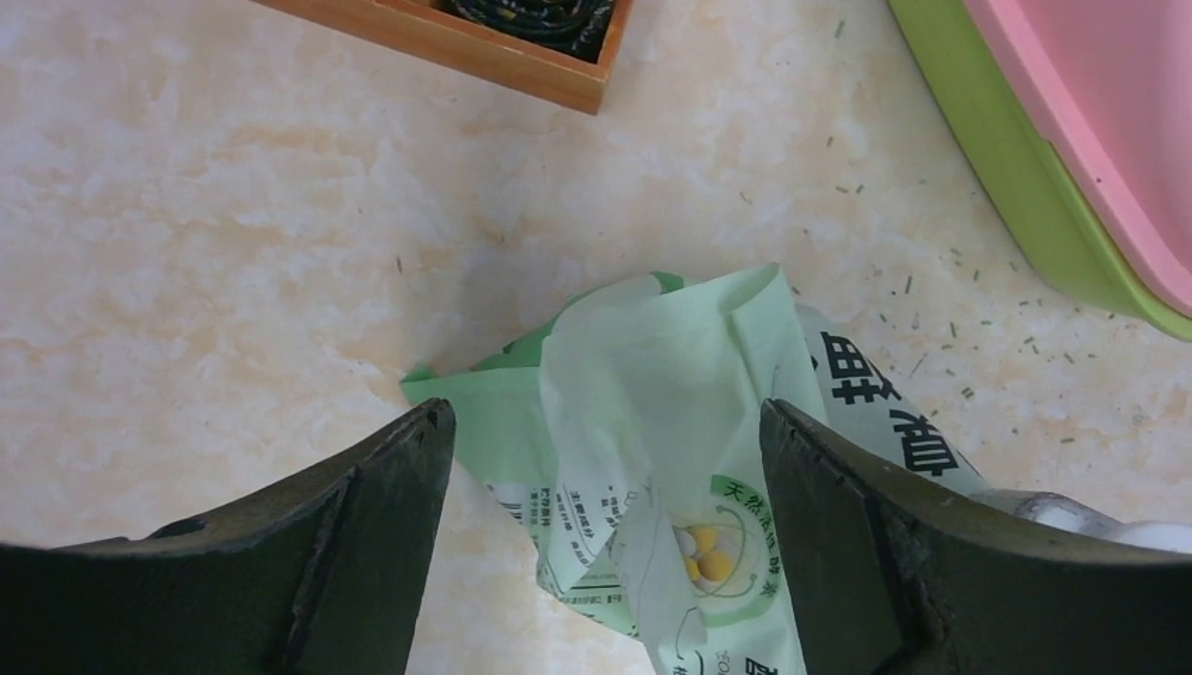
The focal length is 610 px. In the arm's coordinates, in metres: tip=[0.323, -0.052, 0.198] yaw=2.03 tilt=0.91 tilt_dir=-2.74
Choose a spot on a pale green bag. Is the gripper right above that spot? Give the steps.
Pale green bag: pixel (610, 408)
Spot straight below the gripper: (594, 403)
Gap right in the image ~ 0.005 m
Gap up in the image ~ -0.001 m
Image right, in the arm's axes = (cos(yaw), sin(yaw)) = (cos(2.03), sin(2.03)) = (-0.443, 0.896)
Image up, in the arm's axes = (-sin(yaw), cos(yaw)) = (-0.896, -0.443)
Move = gap right * image right + gap up * image up = 0.005 * (-0.443, 0.896) + (-0.001) * (-0.896, -0.443) = (-0.001, 0.005) m
New position = tip + move = (0.323, -0.052) + (-0.001, 0.005) = (0.322, -0.047) m
Length of the move = sqrt((-0.001)**2 + 0.005**2) = 0.005 m
Lined up (within 0.02 m)? 0.005 < 0.02, so yes
